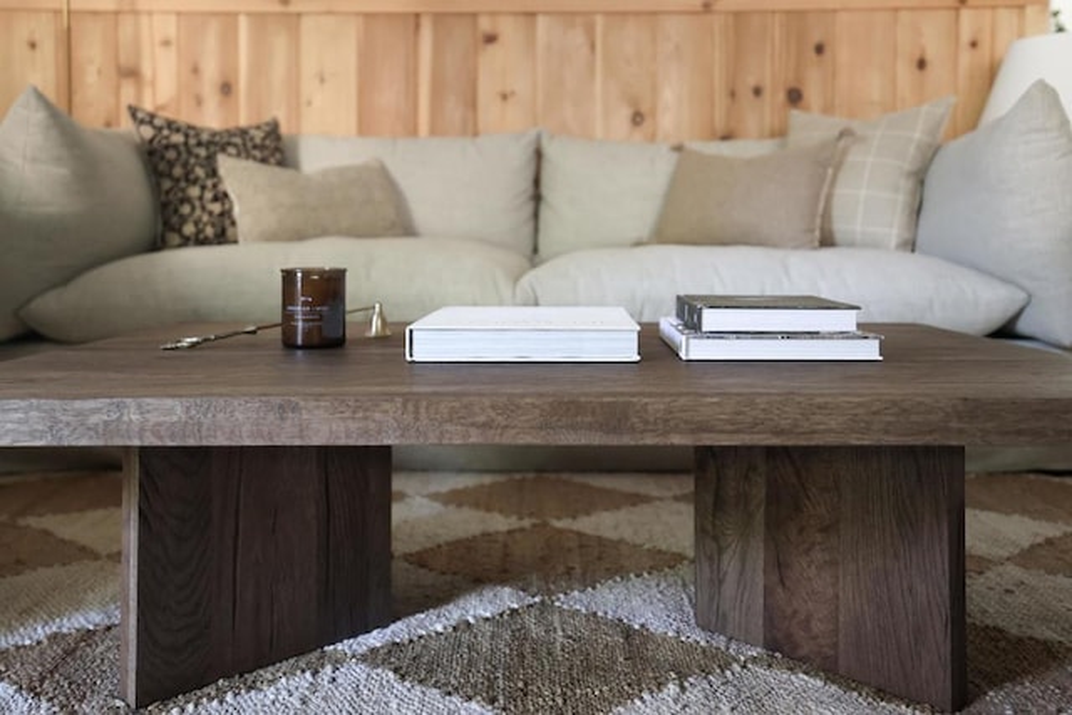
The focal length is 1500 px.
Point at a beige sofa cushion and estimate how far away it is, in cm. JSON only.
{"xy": [257, 282], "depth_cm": 298.2}
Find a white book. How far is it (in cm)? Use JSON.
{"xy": [523, 335], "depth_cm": 197.7}
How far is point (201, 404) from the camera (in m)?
1.780
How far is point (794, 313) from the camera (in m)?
2.005
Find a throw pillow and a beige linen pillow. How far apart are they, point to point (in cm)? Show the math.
Throw pillow: pixel (314, 201), depth ~ 337.2 cm
Beige linen pillow: pixel (749, 198), depth ~ 332.9 cm
Gap in the image plane ~ 97.6 cm
Depth gap = 337.2 - 332.9 = 4.3 cm
Straight-line distance = sqrt(gap in the image plane**2 + depth gap**2) = sqrt(97.6**2 + 4.3**2) = 97.7 cm
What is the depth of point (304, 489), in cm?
208.7
